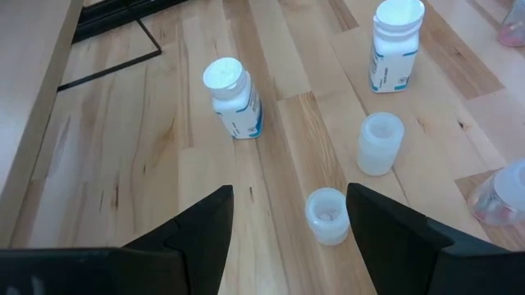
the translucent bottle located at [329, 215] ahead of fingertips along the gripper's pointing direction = 2.5 inches
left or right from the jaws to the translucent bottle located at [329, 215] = right
